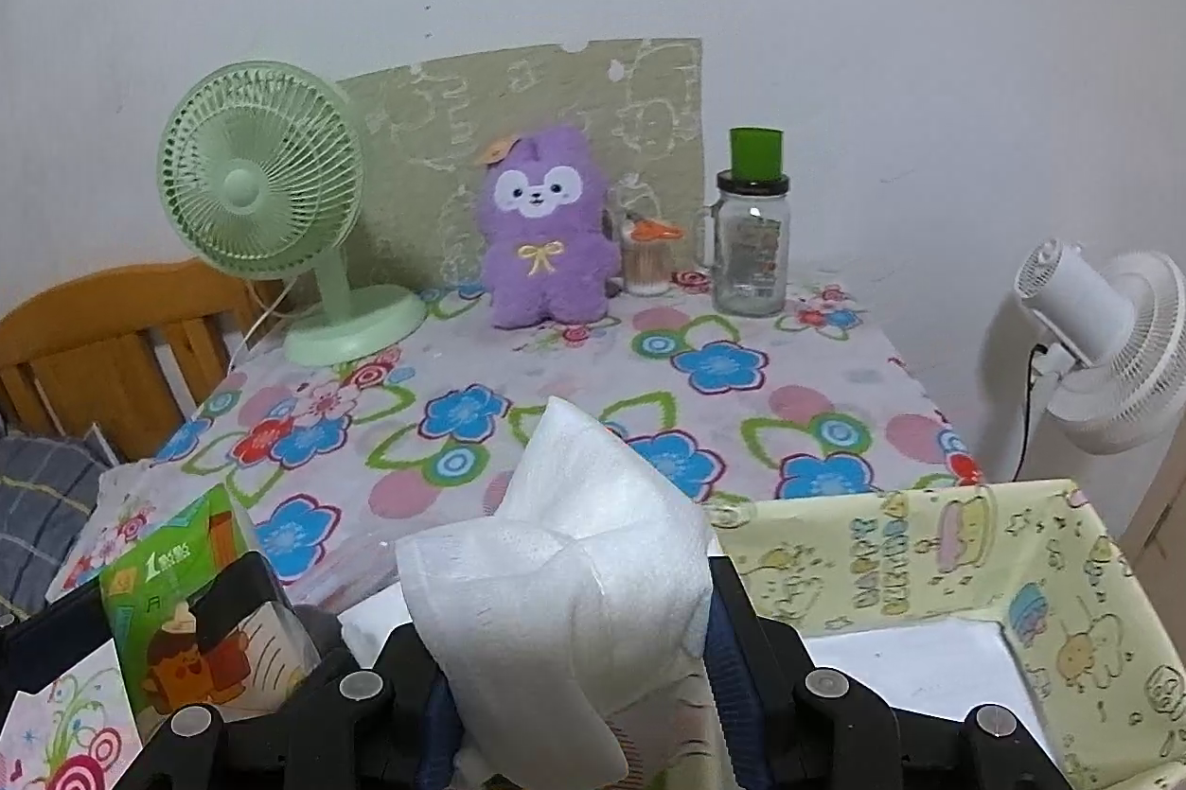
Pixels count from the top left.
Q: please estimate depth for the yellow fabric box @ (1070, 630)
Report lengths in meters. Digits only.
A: 0.190
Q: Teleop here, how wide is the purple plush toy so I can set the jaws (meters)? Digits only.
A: 0.123
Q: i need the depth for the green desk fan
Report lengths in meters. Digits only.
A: 0.426
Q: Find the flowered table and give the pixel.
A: (692, 363)
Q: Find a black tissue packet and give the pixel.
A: Not in view
